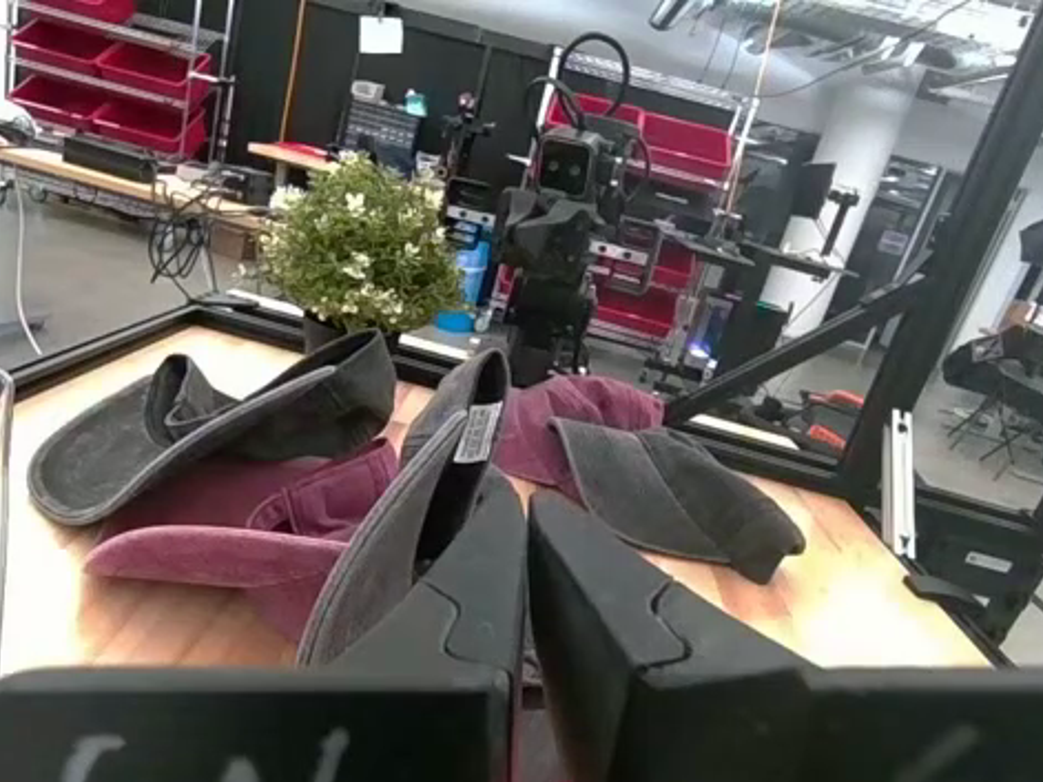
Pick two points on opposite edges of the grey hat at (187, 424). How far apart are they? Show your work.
Physical size ≈ 22.7 cm
Opposite edges: (32, 466), (394, 369)
Size in the image = √((394 - 32)² + (466 - 369)²) = 375 px
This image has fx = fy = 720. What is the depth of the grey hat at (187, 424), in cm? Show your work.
Depth = focal length × physical size / size in the image = 720 × 22.7 / 375 = 43.6 cm
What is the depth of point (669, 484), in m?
0.56
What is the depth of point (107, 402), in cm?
48.7
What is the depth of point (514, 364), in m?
0.76
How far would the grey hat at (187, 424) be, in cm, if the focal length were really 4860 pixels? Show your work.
Depth = focal length × physical size / size in the image = 4860 × 22.7 / 375 = 294.2 cm
